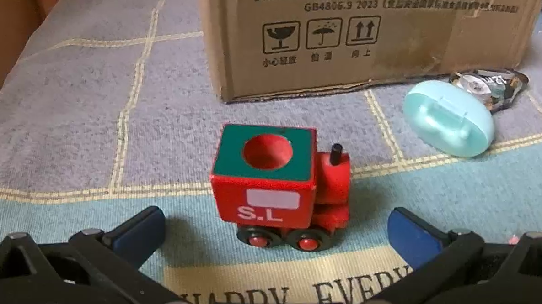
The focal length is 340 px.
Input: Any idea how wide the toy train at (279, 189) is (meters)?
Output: 0.05 meters
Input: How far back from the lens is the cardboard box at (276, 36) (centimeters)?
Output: 18 centimeters
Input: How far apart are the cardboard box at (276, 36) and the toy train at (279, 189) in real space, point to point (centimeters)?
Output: 10 centimeters
